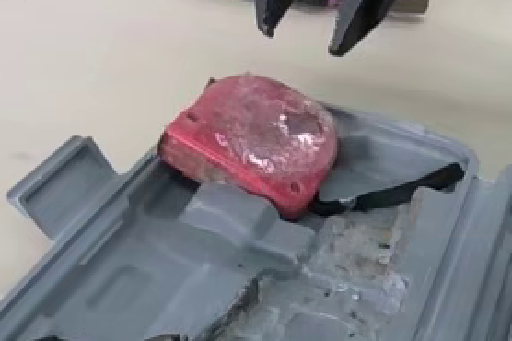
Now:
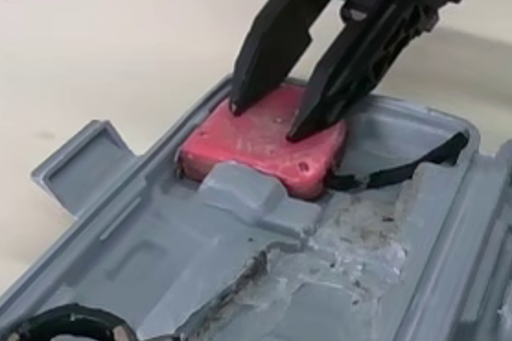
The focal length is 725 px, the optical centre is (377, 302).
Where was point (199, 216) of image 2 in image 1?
[186, 240]
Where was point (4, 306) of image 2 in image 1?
out of view
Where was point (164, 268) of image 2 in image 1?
[150, 299]
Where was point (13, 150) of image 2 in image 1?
out of view
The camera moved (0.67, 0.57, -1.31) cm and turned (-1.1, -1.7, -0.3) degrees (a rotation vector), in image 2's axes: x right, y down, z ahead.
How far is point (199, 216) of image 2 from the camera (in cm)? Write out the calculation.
Same point in image 1: (186, 240)
Lens distortion: small
With the camera's turn undone = (186, 240) rotated by (1.1, 1.7, 0.3) degrees = (209, 226)
Disparity in x = 209 − 199 = 10 px
Pixels from centre = 209 − 377 = -168 px
Depth = (focal length × move right − pixels from centre × move ahead) / disparity = (725 × 0.67 − (-168) × (-1.31)) / 10 = (485.75 − 220.08) / 10 = 265.67 / 10 = 26.6 cm
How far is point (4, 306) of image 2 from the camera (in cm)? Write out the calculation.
Same point in image 1: out of view, so can't triangulate
Depth by eye ≈ 21.9 cm
